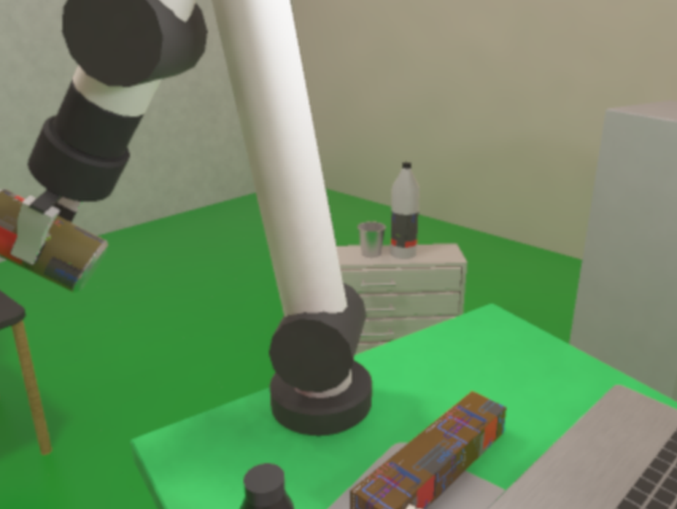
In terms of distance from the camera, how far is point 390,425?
667mm

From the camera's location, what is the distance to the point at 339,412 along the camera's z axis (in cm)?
64.2

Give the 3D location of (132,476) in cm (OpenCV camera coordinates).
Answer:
(-56.6, 61.5, 174.1)

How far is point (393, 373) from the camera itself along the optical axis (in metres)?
0.760

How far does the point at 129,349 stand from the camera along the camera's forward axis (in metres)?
2.352

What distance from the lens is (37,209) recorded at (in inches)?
23.14

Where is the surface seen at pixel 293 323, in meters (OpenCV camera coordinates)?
(-0.044, 0.070, 0.612)

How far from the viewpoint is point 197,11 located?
0.578 meters

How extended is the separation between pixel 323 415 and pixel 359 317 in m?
0.111

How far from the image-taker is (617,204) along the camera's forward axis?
149.9 centimetres

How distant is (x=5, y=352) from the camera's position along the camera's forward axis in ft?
7.711

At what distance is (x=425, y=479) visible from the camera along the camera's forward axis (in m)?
0.542

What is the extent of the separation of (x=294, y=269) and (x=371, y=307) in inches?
53.89

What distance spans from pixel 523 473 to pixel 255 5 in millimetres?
501

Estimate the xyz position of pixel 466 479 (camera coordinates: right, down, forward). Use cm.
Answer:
(12.7, 22.2, 58.8)
